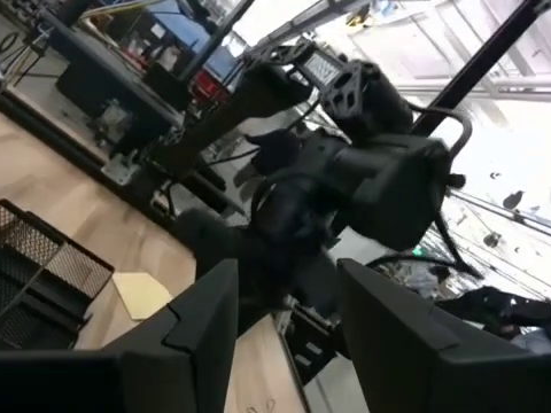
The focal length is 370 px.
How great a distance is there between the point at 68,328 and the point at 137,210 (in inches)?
11.34

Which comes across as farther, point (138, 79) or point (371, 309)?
point (138, 79)

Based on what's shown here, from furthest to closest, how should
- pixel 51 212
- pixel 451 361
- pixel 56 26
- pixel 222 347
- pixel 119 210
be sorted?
pixel 56 26, pixel 119 210, pixel 51 212, pixel 222 347, pixel 451 361

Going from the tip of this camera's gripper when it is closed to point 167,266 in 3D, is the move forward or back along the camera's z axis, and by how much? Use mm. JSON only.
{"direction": "forward", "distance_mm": 400}

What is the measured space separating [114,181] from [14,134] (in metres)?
0.15

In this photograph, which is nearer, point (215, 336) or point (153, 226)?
point (215, 336)

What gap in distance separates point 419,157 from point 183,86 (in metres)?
0.84

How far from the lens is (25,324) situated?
28.3cm

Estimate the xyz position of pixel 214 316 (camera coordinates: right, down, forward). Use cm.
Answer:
(-1.2, 2.1, 7.1)

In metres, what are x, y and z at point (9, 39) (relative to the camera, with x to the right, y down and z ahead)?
(-1.882, -1.183, 2.510)

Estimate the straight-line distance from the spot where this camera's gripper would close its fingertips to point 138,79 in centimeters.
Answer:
88.9

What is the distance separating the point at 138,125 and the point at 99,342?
549 mm

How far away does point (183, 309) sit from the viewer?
7.2 centimetres

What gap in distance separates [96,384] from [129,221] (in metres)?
0.53

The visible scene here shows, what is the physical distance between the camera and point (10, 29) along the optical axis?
2.52 meters

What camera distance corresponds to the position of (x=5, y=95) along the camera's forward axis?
518 millimetres

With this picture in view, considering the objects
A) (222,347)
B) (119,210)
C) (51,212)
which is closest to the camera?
(222,347)

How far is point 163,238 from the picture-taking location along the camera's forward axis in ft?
1.88

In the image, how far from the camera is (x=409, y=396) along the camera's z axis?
0.220 ft

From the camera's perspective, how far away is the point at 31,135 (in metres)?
0.51

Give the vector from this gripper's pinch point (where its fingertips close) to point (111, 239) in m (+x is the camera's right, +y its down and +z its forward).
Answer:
(-0.211, 0.021, 0.348)

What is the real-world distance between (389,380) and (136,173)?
62.8cm

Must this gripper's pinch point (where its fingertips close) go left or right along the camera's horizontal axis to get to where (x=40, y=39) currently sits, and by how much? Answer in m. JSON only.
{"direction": "left", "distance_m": 0.538}

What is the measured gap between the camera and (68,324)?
12.27 inches

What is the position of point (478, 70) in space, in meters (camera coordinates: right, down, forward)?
(0.313, -0.211, 0.591)

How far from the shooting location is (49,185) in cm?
44.8

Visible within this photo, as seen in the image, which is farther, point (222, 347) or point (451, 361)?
point (222, 347)
